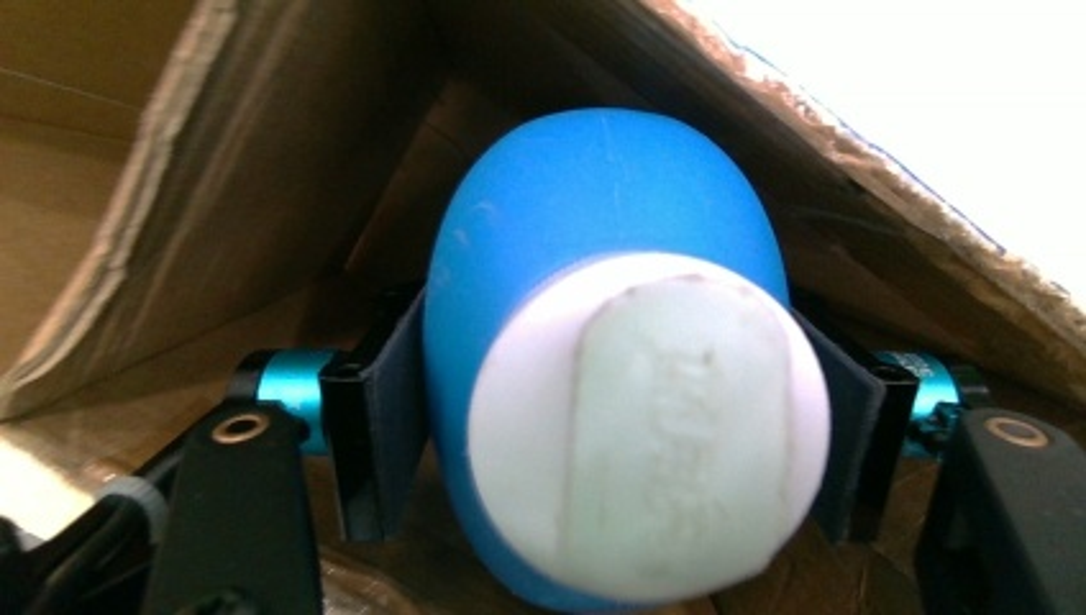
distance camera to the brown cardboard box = 80 millimeters
